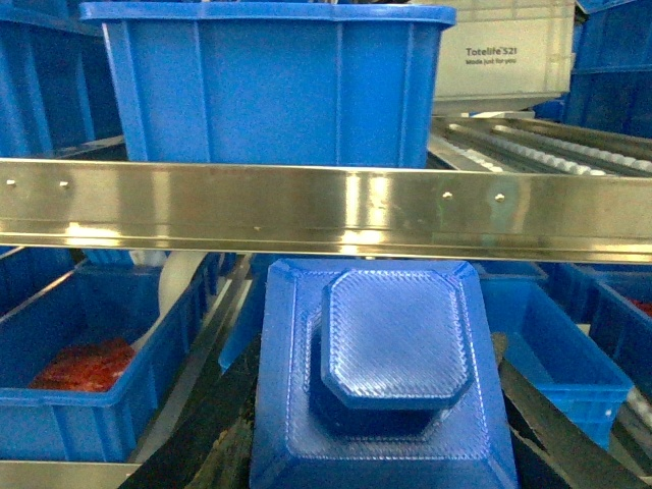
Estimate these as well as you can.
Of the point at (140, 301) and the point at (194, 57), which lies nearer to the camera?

point at (194, 57)

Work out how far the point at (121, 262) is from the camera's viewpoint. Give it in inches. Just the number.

43.7

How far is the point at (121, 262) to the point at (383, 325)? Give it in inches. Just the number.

47.2

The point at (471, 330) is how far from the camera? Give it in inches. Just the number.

2.7

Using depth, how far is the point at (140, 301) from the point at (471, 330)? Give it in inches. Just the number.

45.7

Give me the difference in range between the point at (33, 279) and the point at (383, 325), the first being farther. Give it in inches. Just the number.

45.4

